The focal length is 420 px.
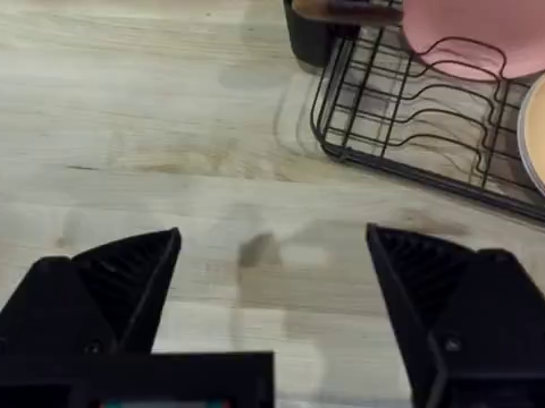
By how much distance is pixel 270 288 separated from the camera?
44.2 centimetres

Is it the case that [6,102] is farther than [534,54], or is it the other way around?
[6,102]

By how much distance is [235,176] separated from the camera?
458 millimetres

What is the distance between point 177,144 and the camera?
46.3 cm

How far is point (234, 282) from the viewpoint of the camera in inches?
17.43

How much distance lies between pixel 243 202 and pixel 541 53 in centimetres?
33.9

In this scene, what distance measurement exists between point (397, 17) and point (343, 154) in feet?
0.66

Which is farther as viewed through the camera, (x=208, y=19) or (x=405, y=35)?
(x=208, y=19)

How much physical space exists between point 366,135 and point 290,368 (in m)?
0.26

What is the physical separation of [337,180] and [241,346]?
20.4 centimetres

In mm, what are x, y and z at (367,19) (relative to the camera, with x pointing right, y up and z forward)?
(61, 119, 265)

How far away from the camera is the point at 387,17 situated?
0.27 m

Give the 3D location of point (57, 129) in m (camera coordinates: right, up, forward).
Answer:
(-0.244, 0.085, 0.467)

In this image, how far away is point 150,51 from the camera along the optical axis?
1.571 feet

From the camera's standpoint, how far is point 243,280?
443mm

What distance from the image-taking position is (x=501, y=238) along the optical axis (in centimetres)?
44.8

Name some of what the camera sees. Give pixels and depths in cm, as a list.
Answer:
- pink plate (500, 33): 41.7 cm
- rack (411, 125): 46.3 cm

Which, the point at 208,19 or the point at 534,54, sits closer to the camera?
the point at 534,54
